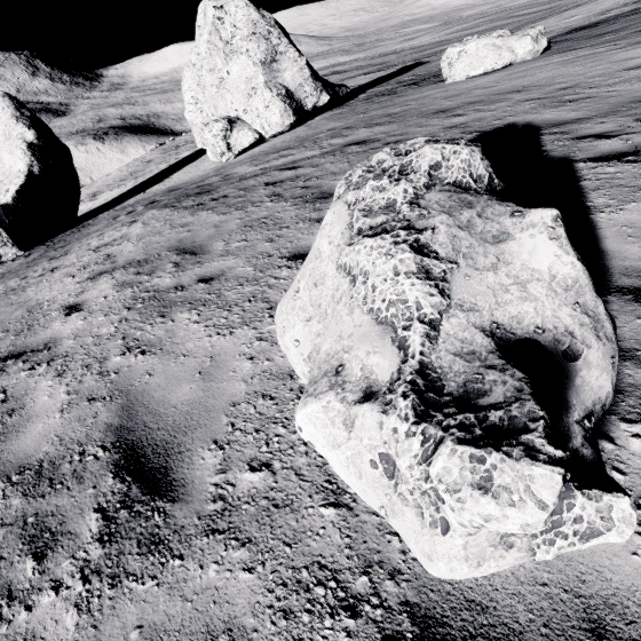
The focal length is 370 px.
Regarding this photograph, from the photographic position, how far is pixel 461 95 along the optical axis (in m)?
11.3

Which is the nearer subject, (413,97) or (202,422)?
(202,422)

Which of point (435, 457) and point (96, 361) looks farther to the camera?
point (96, 361)

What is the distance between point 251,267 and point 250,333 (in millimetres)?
1510

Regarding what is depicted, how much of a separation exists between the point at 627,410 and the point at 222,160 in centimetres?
1788

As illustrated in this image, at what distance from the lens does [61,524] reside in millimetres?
2364

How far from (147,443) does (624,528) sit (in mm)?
2894

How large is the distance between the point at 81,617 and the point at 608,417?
10.4ft

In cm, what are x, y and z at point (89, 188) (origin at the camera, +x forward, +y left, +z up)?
(4074, 2593, 1476)

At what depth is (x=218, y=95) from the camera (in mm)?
16625

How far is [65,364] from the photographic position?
400cm

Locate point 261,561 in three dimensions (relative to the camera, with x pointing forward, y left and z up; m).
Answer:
(1.93, 0.32, -1.32)

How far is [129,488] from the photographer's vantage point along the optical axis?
249 centimetres

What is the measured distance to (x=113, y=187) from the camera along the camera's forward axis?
1309 inches

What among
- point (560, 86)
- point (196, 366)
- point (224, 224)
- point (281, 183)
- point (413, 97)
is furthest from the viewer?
point (413, 97)

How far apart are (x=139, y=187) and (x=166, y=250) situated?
18101 millimetres

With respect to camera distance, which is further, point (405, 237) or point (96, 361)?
point (96, 361)

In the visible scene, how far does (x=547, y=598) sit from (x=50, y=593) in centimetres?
264

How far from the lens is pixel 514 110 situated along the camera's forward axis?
26.9 feet

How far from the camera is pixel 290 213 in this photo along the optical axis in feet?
20.5

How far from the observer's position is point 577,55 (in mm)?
11494

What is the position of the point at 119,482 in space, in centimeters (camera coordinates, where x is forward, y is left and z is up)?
(254, 146, -118)

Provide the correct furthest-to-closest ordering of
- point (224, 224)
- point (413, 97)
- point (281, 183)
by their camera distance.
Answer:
point (413, 97) > point (281, 183) > point (224, 224)
